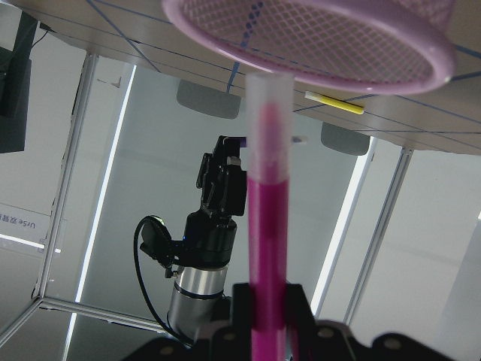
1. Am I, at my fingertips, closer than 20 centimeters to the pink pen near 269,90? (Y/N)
Y
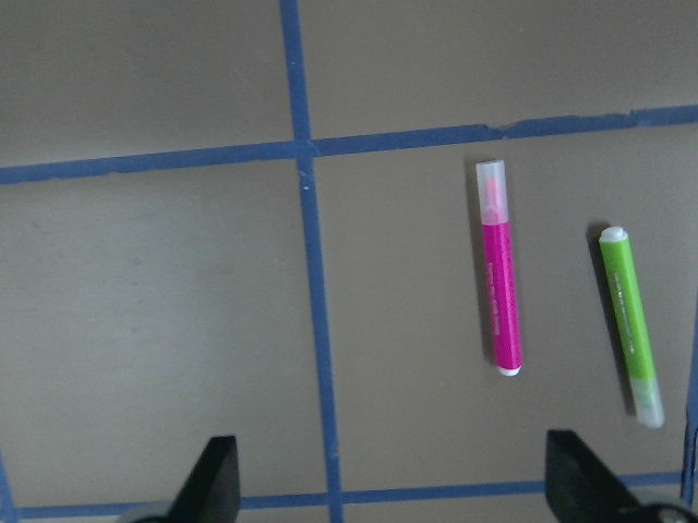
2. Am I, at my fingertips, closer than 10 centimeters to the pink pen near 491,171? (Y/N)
N
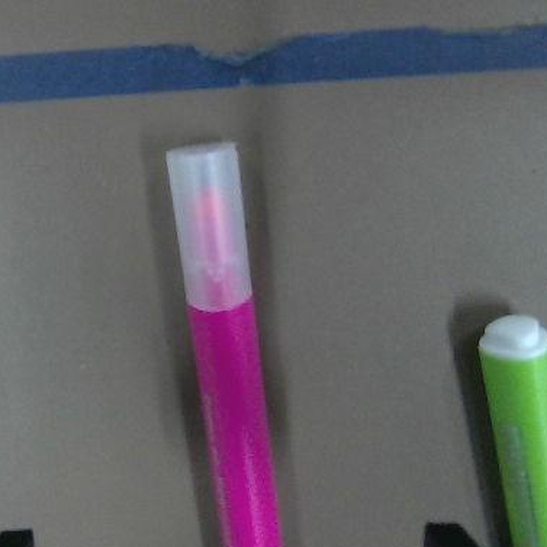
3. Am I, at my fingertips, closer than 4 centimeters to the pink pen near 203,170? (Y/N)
N
